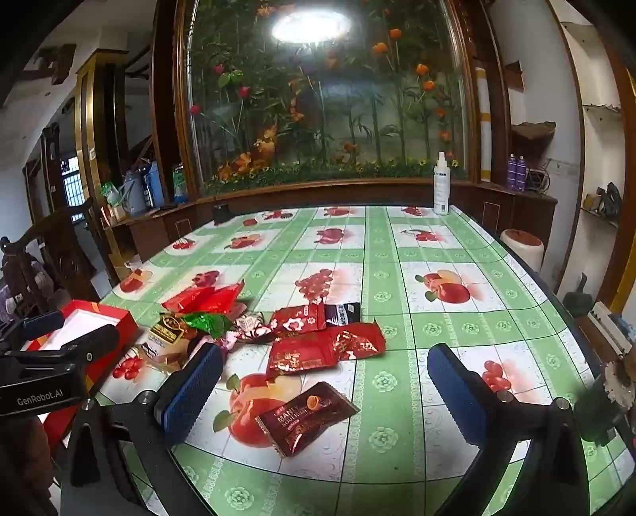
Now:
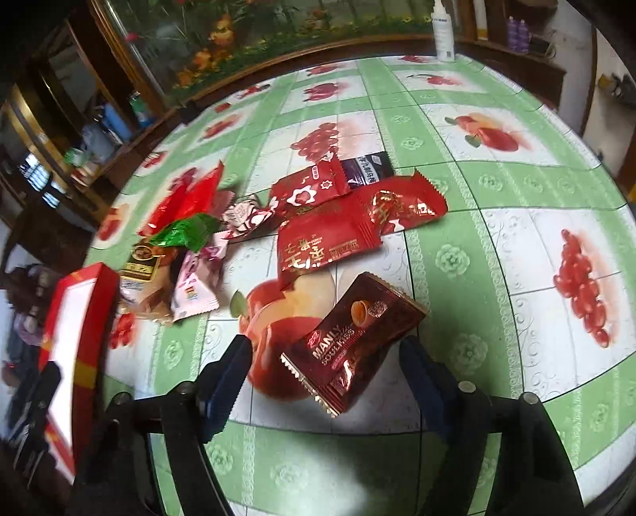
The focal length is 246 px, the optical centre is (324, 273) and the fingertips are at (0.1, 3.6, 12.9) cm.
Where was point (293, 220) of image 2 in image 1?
[284, 339]
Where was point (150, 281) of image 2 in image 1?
[172, 344]
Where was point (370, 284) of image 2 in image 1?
[324, 389]
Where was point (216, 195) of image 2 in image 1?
[234, 304]
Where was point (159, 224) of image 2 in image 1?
[187, 308]
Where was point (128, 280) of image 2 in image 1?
[155, 336]
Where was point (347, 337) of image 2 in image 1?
[301, 413]
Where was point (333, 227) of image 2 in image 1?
[309, 349]
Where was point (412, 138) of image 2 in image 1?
[383, 292]
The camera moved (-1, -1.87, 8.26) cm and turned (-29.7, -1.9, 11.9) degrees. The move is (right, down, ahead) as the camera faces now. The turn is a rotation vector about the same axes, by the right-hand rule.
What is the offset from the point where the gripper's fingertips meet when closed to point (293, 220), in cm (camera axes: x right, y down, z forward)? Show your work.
Same point in image 1: (284, 339)
Lens distortion: small
Corrected for the turn = (284, 339) rotated by (29.7, 1.9, -11.9) degrees = (294, 215)
Disparity in y = 215 - 220 = -5 px, too small to triangulate
Estimated depth: about 15.9 cm
Right of the camera = (x - centre x) * depth / focal length = (293 - 324) * 15.9 / 246 = -2.0 cm
Down from the camera = (y - centre y) * depth / focal length = (220 - 273) * 15.9 / 246 = -3.4 cm
From the fingertips = (right, down, depth) - fingertips = (-2.0, -3.4, 15.9) - (0.1, 3.6, 12.9) = (-2.1, -7.0, 3.0) cm
Between the fingers? no
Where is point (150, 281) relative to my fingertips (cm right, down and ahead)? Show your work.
Same point in image 1: (172, 344)
Lens distortion: too large to triangulate
Estimated depth: about 16.0 cm
Right of the camera: about -14.0 cm
Down from the camera: about 0.7 cm
From the fingertips = (right, down, depth) - fingertips = (-14.0, 0.7, 16.0) - (0.1, 3.6, 12.9) = (-14.1, -2.9, 3.1) cm
Between the fingers? no
